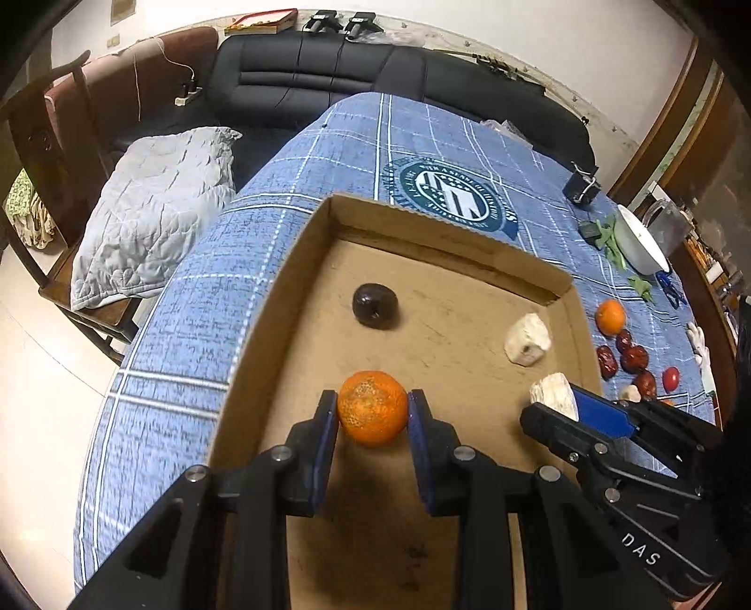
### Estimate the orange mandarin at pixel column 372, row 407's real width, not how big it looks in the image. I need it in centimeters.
approximately 2.7 centimeters

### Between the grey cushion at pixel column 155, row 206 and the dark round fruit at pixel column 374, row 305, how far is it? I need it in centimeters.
approximately 50.8 centimeters

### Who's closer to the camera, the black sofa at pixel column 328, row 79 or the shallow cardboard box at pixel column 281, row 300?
the shallow cardboard box

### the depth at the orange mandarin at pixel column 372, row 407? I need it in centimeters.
approximately 10.3 centimeters

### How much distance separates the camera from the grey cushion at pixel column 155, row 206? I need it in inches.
approximately 15.4 inches

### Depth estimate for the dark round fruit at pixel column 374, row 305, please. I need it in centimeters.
approximately 15.3 centimeters

